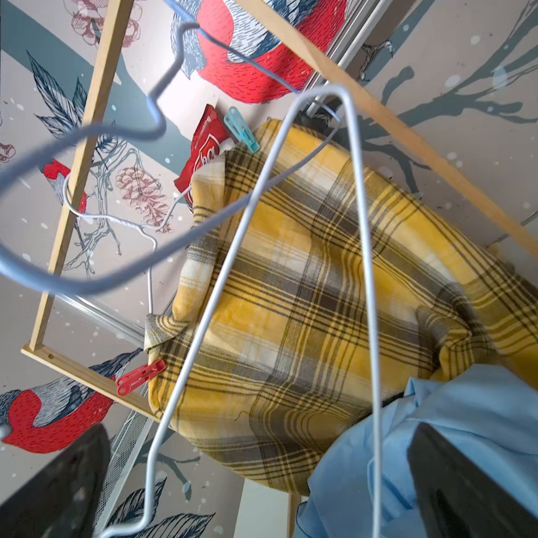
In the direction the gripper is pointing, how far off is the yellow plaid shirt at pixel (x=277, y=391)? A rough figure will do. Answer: 23 cm.
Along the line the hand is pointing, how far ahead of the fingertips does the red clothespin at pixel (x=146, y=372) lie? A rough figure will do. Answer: 20 cm.
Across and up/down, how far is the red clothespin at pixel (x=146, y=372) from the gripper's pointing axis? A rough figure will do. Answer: 13 cm to the left / 17 cm down.
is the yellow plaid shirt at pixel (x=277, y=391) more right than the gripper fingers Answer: Yes.
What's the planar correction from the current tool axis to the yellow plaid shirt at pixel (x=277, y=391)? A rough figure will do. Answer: 2 cm to the right / 23 cm down.
